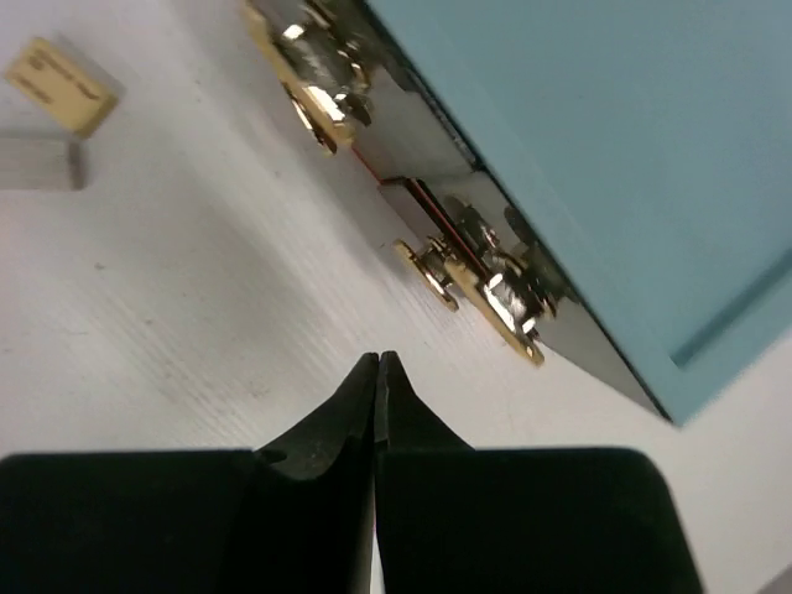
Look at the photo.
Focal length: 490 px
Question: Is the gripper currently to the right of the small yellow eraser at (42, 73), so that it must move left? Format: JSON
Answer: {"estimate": true}

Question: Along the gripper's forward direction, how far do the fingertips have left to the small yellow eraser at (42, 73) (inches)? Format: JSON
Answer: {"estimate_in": 4.3}

